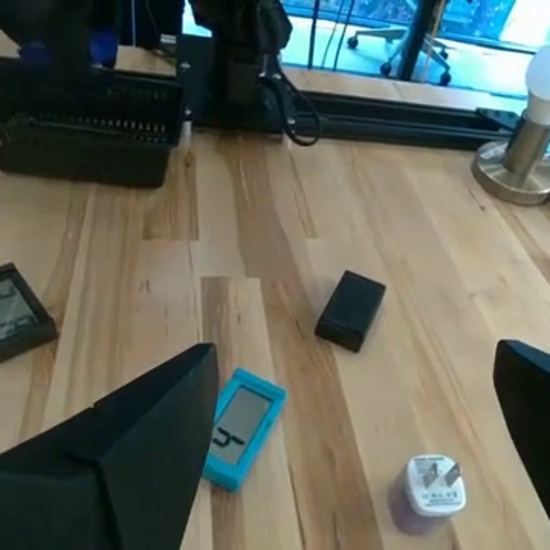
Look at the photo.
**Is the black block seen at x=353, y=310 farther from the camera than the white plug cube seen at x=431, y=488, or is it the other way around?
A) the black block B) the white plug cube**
A)

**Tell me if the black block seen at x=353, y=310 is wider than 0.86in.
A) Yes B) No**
A)

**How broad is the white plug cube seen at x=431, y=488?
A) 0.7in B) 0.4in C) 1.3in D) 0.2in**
C)

